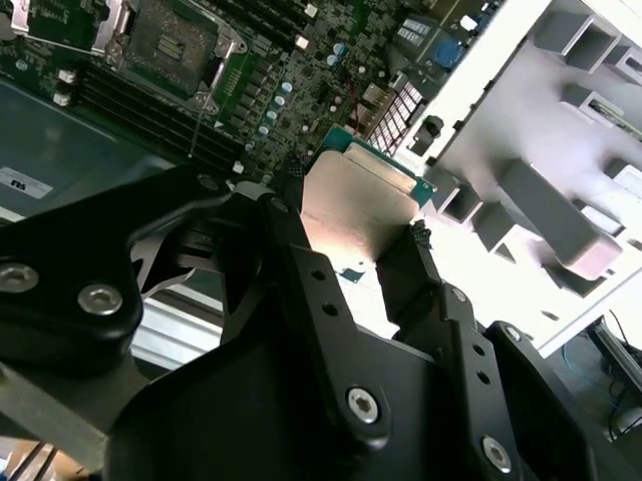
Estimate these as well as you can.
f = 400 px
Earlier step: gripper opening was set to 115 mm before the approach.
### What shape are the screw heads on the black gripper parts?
Round

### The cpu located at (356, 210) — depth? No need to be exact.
Roughly 147 mm

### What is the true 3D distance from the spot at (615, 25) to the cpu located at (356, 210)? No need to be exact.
Roughly 312 mm

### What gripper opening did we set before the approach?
115 mm

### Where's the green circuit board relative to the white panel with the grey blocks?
The circuit board is to the left of the white panel.

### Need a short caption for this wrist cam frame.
Robot gripper holding a computer chip

